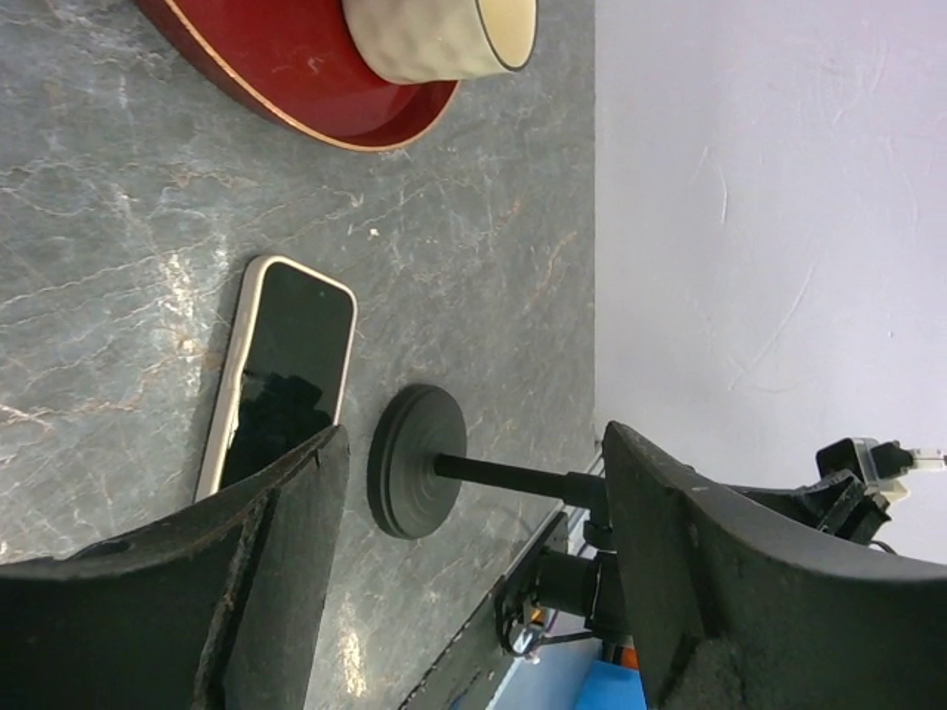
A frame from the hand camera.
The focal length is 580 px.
> Is the phone @ 293,326 located on the left relative to the gripper in this image?
yes
> What distance lies between the cream cup @ 412,40 and the tips of the gripper? Tell me briefly.
Something like 9.9 in.
> Say how far the tool tip is from the round red tray @ 284,55. Tell me briefly.
The gap is 9.4 in.
> How far does the hand have to reach forward to get level with the phone @ 293,326? Tell me briefly.
Something like 4.8 in.
